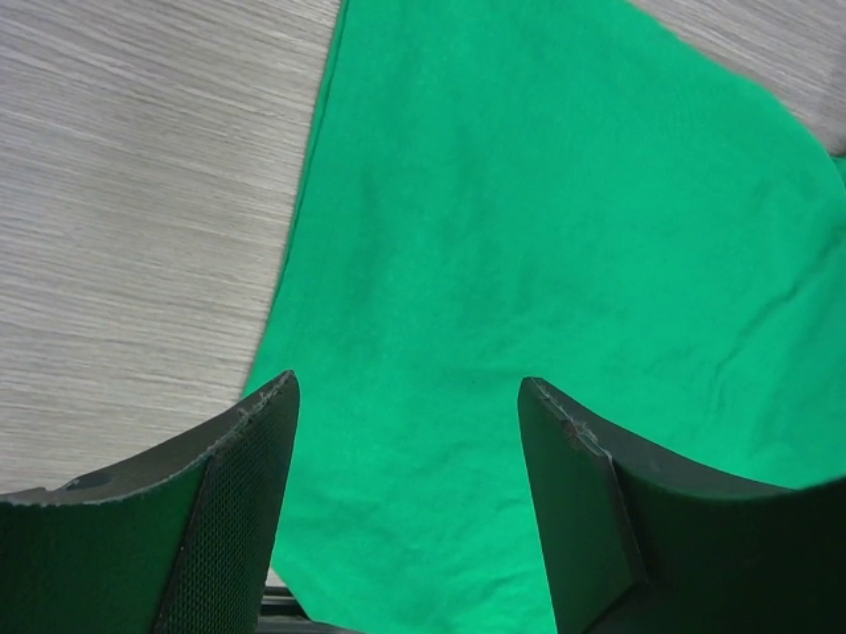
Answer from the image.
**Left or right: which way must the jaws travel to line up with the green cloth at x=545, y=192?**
right

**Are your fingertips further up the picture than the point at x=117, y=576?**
yes

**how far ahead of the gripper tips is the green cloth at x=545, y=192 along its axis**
18.0 centimetres

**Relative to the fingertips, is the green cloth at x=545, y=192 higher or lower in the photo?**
higher

